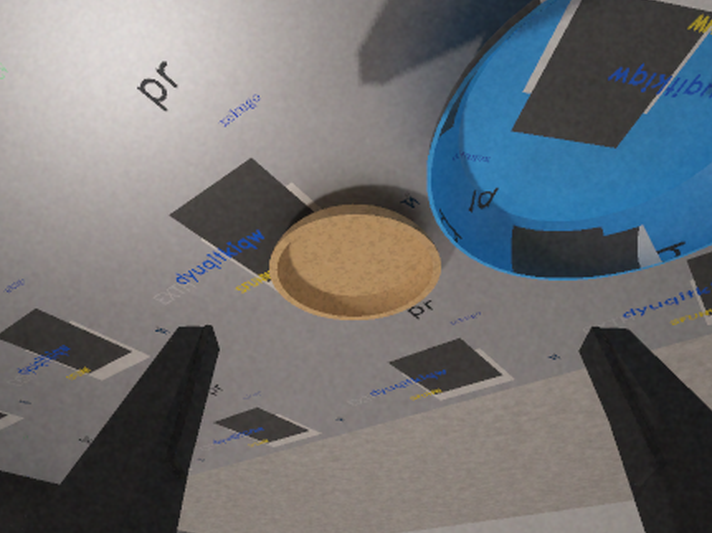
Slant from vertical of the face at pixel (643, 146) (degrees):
90
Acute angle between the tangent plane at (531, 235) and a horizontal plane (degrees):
50
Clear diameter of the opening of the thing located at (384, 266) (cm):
6
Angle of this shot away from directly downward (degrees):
51
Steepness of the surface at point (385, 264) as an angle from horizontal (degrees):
0
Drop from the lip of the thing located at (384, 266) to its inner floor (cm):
1
